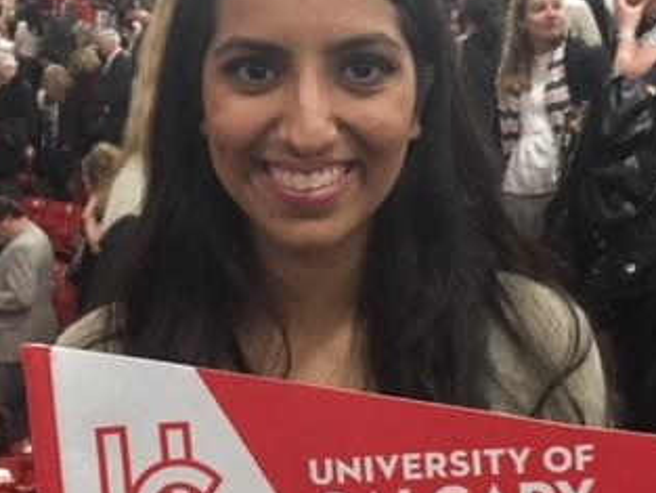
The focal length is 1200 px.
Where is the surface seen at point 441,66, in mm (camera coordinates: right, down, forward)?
(114, -181, 1203)

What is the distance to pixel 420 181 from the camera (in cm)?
123

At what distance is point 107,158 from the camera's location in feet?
17.0

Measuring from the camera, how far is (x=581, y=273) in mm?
2408

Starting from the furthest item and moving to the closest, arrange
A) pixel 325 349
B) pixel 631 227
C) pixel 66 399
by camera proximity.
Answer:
pixel 631 227, pixel 325 349, pixel 66 399

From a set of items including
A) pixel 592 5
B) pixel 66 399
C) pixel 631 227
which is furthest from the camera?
pixel 592 5

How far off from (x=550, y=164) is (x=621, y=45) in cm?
56

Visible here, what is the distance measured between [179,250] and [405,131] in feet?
0.88

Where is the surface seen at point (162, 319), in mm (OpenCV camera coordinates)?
(-163, 72, 1188)

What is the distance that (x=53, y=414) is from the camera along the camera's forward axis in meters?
1.00

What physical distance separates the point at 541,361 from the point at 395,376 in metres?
0.14

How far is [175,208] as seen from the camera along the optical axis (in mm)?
1222

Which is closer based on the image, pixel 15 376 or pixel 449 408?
pixel 449 408

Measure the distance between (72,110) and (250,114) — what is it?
8.15m

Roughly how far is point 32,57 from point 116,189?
943 cm

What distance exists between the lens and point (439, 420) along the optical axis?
1.01m

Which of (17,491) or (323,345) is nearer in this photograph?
(323,345)

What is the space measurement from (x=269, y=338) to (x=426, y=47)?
326 millimetres

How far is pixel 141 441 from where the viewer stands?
1.01 m

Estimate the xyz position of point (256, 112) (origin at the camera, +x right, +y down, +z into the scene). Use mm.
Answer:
(-63, -119, 1064)

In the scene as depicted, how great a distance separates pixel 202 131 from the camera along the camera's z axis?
121 centimetres

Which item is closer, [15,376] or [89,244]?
[89,244]

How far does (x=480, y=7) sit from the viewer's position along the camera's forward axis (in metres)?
4.49
